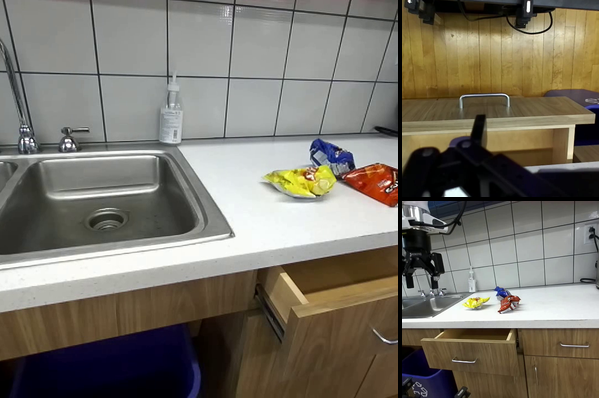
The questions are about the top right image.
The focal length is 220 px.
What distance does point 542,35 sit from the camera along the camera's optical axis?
1.14 m

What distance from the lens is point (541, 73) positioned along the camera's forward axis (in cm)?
118.3

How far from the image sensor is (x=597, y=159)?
19.34 inches

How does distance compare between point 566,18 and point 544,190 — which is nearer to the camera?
point 544,190

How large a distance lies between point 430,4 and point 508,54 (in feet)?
2.38

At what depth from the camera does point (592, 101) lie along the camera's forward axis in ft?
2.83

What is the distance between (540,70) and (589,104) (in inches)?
17.12

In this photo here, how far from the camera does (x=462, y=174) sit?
4.62 inches

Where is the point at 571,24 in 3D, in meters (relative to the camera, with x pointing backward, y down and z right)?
(-1.137, -0.386, 0.369)

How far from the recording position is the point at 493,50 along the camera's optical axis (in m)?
1.13

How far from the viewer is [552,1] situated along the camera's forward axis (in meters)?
0.40

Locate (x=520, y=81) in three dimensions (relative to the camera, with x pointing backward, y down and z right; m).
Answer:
(-1.181, -0.094, 0.108)

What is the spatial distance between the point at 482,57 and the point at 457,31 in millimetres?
173

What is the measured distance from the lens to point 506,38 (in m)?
1.12

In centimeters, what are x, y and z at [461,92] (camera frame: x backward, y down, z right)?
(-116.3, -3.5, -20.7)

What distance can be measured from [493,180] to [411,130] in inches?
13.87

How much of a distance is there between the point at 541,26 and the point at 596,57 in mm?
354

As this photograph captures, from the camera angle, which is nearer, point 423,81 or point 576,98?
point 576,98

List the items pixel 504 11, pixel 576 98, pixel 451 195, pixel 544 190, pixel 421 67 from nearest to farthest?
pixel 544 190 → pixel 451 195 → pixel 504 11 → pixel 576 98 → pixel 421 67

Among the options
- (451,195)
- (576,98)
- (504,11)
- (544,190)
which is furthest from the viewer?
(576,98)

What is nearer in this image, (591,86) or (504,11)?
(504,11)

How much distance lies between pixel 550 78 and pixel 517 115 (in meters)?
0.82

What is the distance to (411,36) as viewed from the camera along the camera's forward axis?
1.08 metres
